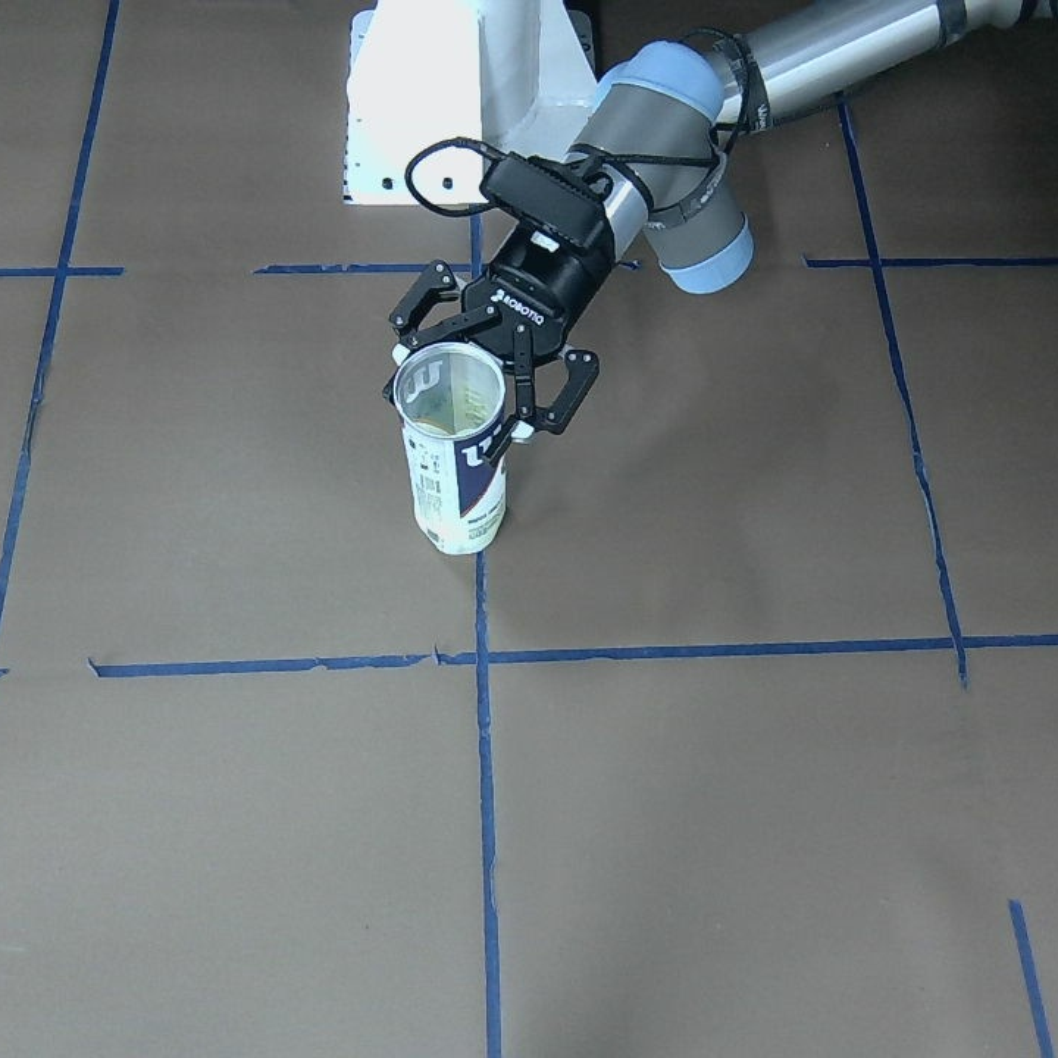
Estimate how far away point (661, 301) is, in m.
0.988
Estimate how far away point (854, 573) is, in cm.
88.1
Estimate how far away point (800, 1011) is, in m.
0.735
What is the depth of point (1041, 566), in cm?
88.8
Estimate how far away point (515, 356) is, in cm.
70.5
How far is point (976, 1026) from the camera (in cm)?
72.9
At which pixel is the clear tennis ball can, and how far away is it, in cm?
(450, 396), 76.4 cm
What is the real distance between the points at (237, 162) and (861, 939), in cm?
91.7
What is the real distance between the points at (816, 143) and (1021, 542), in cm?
48.2
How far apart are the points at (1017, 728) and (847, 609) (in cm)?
16.4
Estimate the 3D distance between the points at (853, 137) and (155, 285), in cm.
73.4
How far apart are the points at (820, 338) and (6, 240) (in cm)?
79.0
